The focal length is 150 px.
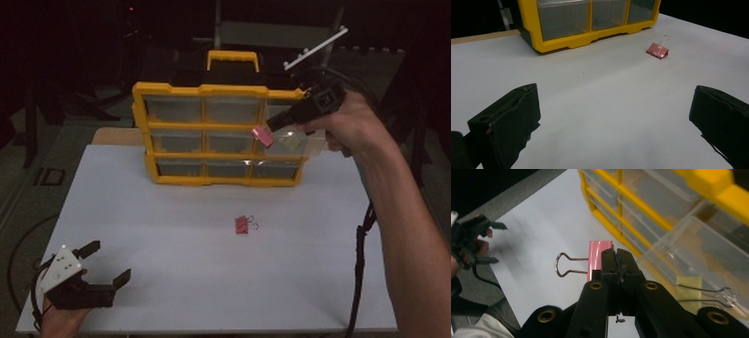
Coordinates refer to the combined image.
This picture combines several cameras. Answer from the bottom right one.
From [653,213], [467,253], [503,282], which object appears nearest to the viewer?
[653,213]

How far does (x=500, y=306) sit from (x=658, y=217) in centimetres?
59.6

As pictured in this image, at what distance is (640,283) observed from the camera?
7.3 centimetres

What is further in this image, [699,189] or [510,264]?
[510,264]

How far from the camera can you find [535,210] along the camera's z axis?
53.1cm

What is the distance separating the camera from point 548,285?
43.7 centimetres

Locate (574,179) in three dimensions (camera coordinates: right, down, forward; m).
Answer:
(-0.092, -0.267, 0.549)

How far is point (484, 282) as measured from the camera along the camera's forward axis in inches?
50.10

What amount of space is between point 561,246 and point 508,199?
132.0 cm

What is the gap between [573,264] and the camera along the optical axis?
445mm

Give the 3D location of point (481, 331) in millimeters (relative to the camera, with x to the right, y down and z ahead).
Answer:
(-378, 248, 483)

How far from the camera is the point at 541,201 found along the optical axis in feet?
1.771

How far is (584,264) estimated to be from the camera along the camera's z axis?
1.436 ft

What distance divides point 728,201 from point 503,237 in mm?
585

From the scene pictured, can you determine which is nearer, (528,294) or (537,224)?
(528,294)

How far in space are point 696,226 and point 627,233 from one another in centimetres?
21.0

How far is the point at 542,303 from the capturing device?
42.3cm
